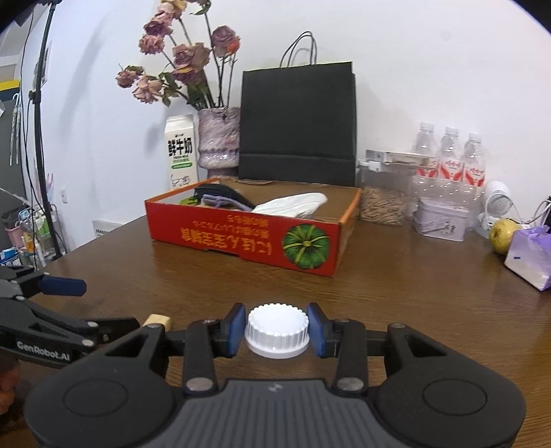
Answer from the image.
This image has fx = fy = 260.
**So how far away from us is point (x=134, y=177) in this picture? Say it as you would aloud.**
Eighty-six centimetres

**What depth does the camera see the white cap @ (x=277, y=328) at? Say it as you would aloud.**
Twelve centimetres

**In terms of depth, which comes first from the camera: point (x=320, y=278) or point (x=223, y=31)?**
Point (x=320, y=278)

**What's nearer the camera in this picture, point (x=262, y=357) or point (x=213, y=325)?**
Point (x=213, y=325)

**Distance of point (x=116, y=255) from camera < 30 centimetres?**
Nope

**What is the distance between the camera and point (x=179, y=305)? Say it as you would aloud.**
Twenty-six centimetres

